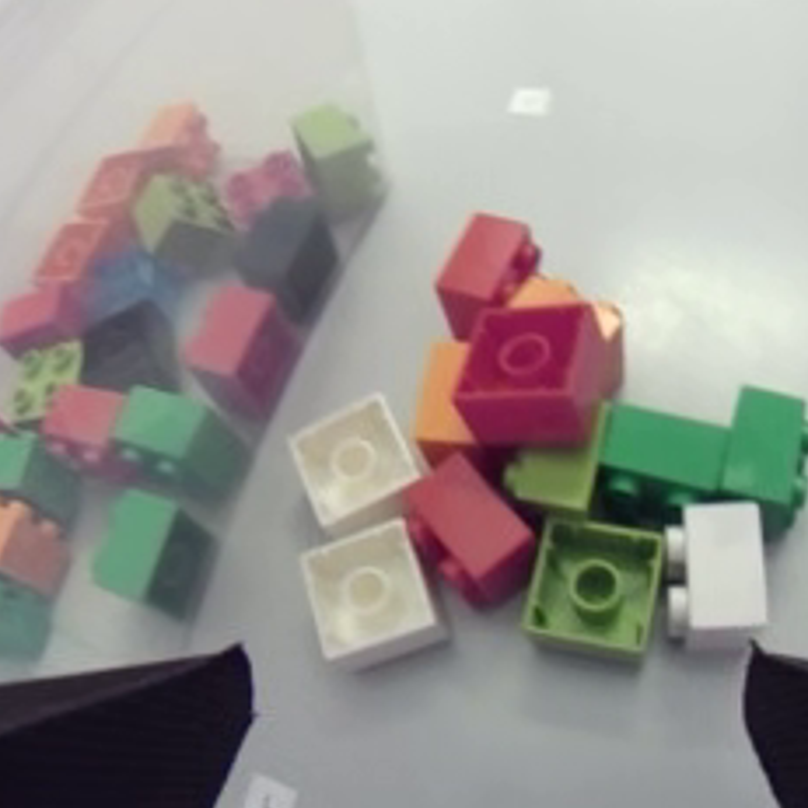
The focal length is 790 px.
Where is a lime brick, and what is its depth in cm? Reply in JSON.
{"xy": [592, 592], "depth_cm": 21.0}
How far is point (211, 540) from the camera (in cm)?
23.8
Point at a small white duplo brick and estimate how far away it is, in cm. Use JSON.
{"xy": [718, 596], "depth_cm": 18.4}
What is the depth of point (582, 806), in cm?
19.8
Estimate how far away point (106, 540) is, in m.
0.19
